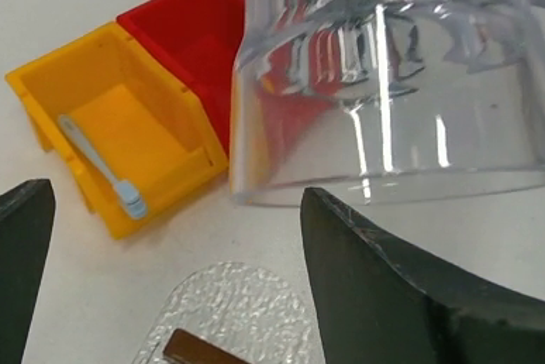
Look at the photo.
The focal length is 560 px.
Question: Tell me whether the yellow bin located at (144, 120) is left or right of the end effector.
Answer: Left

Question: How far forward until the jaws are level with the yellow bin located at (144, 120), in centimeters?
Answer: 28.2 centimeters

